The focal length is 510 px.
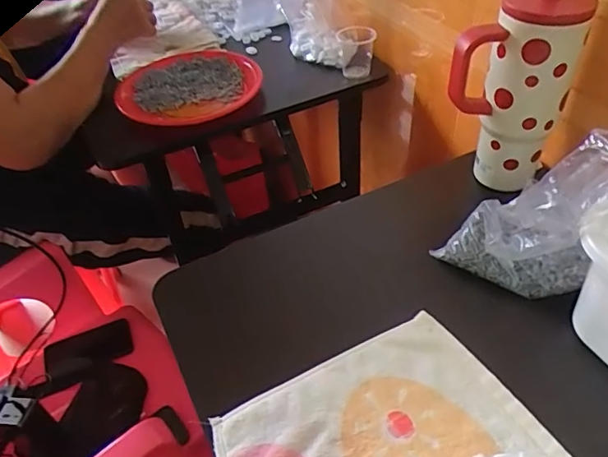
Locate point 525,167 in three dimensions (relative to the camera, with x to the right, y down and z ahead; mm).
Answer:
(260, -72, 598)

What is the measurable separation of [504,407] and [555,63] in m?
0.33

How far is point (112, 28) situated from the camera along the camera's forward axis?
39.27 inches

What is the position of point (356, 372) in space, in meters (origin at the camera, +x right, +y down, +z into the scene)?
(0.046, 0.126, 0.446)

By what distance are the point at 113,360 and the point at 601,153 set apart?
920mm

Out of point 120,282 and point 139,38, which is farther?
point 120,282

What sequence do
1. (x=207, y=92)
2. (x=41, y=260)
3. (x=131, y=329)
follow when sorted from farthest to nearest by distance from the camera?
(x=131, y=329) → (x=41, y=260) → (x=207, y=92)

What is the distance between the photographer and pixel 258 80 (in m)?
0.86

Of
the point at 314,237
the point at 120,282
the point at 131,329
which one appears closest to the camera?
the point at 314,237

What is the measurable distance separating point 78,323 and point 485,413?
3.005 ft

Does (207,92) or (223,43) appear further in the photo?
(223,43)

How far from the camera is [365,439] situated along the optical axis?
404mm

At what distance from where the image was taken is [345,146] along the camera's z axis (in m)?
0.98

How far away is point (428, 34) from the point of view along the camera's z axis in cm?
88.2

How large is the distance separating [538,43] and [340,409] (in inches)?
15.28

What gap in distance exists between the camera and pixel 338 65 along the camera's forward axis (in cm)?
91.2

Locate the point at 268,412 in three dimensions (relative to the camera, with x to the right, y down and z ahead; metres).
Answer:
(-0.030, 0.154, 0.425)

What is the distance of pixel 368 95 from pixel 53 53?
0.69m

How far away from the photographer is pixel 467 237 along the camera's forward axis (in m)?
0.53

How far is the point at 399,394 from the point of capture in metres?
0.43

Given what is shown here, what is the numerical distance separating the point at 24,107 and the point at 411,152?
67.4 cm

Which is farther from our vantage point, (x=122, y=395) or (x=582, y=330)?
(x=122, y=395)

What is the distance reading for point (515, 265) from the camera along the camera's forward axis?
49.6cm
